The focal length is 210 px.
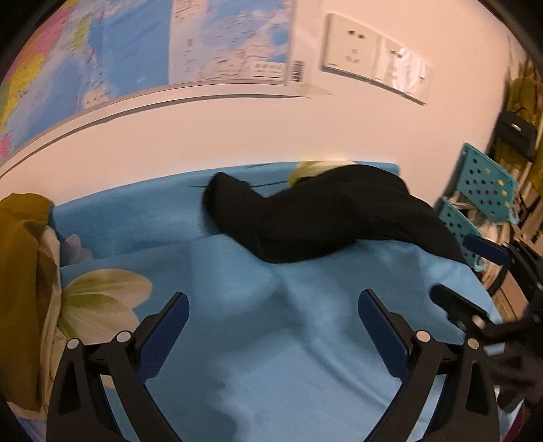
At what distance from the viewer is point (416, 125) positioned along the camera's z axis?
287 millimetres

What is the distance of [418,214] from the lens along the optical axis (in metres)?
0.232

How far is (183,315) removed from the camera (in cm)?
10.0

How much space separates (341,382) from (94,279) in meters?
0.257

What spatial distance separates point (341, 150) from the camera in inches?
11.46

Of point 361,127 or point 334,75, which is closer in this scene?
point 334,75

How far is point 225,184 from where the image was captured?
20.8 cm

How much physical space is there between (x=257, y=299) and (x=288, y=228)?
71mm

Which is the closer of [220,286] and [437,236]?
[220,286]

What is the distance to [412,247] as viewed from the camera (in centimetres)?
23.8

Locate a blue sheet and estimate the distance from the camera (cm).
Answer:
(305, 340), 15.5 cm

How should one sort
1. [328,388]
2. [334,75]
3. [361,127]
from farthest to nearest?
[361,127] > [334,75] > [328,388]

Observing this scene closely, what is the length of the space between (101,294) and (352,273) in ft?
0.863

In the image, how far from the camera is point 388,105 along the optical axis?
24.7 cm

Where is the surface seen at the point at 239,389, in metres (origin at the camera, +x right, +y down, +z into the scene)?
(-0.024, 0.114, 0.122)

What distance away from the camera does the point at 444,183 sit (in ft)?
1.501

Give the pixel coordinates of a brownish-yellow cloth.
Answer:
(20, 271)

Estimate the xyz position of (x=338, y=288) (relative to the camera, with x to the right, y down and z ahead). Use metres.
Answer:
(0.065, 0.052, 0.192)

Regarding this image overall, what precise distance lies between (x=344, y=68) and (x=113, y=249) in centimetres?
39.0
